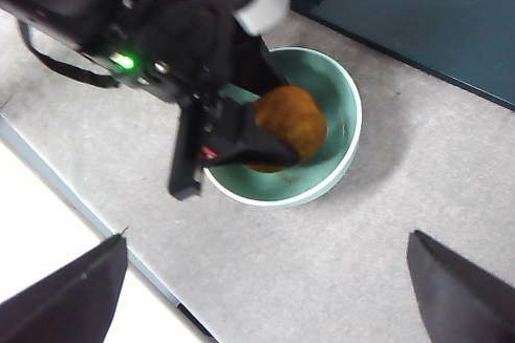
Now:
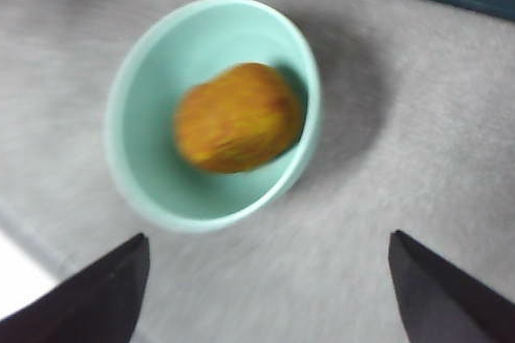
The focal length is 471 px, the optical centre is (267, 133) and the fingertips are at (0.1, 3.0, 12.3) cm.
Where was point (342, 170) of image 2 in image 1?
[361, 191]
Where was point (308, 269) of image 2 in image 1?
[324, 261]
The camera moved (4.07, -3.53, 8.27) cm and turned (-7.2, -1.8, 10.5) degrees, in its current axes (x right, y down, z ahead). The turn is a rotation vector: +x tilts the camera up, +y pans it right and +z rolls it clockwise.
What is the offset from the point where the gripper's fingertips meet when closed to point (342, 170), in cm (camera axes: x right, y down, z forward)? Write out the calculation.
Same point in image 1: (361, 191)
Lens distortion: small
Without the rotation = (361, 191) rotated by (7.2, 1.8, -10.5) degrees = (380, 113)
Parallax in y = 113 - 170 = -57 px
Pixels from centre = 113 - 133 = -20 px
Depth = (focal length * move down - pixels from centre * move ahead) / parallax = (471 * (-3.53) - (-20) * 8.27) / (-57) = (-1662.63 - (-165.4)) / (-57) = -1497.23 / (-57) = 26.3 cm
Right of the camera = (x - centre x) * depth / focal length = (342 - 267) * 26.3 / 471 = 4.2 cm
Down from the camera = (y - centre y) * depth / focal length = (170 - 133) * 26.3 / 471 = 2.1 cm
From the fingertips = (right, down, depth) - fingertips = (4.2, 2.1, 26.3) - (0.1, 3.0, 12.3) = (4.1, -0.9, 14.0) cm
Would the fingertips close on that exact spot? no
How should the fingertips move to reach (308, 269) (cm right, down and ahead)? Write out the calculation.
Same point in image 1: (324, 261)
Lens distortion: small
Without the rotation = (324, 261) rotated by (7.2, 1.8, -10.5) degrees = (354, 187)
Parallax in y = 187 - 269 = -82 px
Pixels from centre = 187 - 133 = 54 px
Depth = (focal length * move down - pixels from centre * move ahead) / parallax = (471 * (-3.53) - 54 * 8.27) / (-82) = (-1662.63 - 446.58) / (-82) = -2109.21 / (-82) = 25.7 cm
Right of the camera = (x - centre x) * depth / focal length = (308 - 267) * 25.7 / 471 = 2.2 cm
Down from the camera = (y - centre y) * depth / focal length = (269 - 133) * 25.7 / 471 = 7.4 cm
From the fingertips = (right, down, depth) - fingertips = (2.2, 7.4, 25.7) - (0.1, 3.0, 12.3) = (2.1, 4.4, 13.4) cm
Would the fingertips close on that exact spot? no
